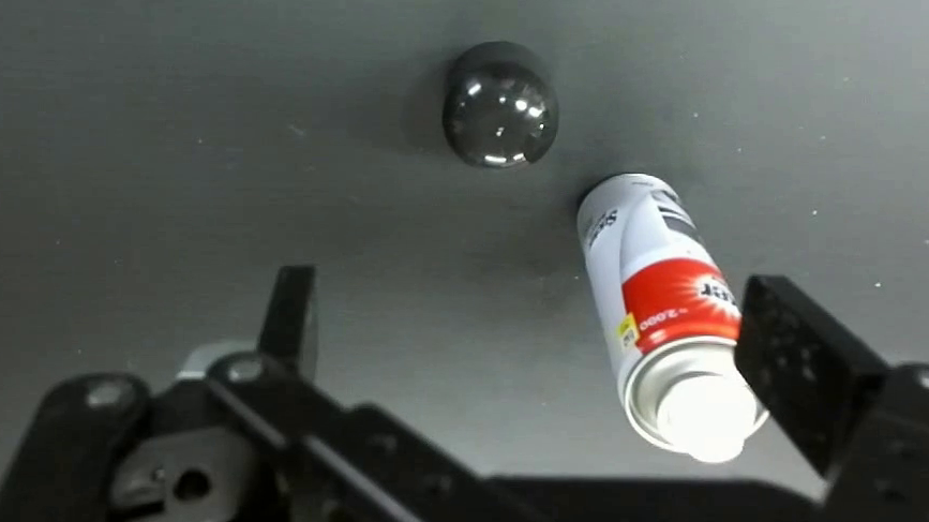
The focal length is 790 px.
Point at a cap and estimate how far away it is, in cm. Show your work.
Position in the image: (500, 108)
Endpoints: (443, 105), (557, 105)
Size in pixels = 557 - 443 = 114 px
Physical size ≈ 5.0 cm
Distance = focal length * physical size / size in pixels = 790 * 5.0 / 114 = 34.6 cm
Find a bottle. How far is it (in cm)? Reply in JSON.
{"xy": [660, 282], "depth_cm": 30.2}
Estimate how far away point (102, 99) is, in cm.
40.4
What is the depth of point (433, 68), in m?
0.381
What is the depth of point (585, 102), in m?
0.381
